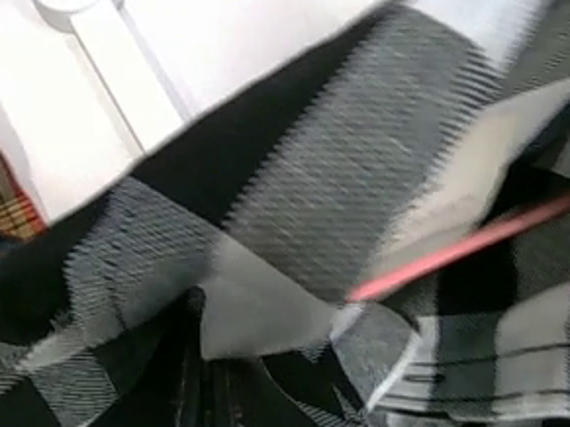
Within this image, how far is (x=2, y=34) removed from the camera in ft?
1.656

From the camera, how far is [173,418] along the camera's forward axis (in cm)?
9.3

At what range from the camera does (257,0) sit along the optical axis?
1.681ft

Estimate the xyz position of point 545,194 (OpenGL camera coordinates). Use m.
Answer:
(0.075, 0.005, -0.229)

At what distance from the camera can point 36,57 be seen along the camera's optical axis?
19.65 inches

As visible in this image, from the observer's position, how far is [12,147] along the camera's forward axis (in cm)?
47.8

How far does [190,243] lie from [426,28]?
0.139 feet

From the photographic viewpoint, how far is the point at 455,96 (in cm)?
10.2

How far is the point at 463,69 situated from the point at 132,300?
0.056 meters

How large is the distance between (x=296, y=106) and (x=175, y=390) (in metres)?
0.042

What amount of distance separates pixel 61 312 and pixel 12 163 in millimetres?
393

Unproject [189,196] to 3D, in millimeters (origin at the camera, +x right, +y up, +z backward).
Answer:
(-13, 2, -105)

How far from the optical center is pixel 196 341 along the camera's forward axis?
118 mm

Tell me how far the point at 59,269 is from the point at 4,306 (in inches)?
0.41

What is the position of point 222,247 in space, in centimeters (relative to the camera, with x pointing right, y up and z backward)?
(-0.9, -0.5, -10.7)

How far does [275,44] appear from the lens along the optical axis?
0.502 m

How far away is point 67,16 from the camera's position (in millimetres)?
485

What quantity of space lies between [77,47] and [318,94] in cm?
43.2
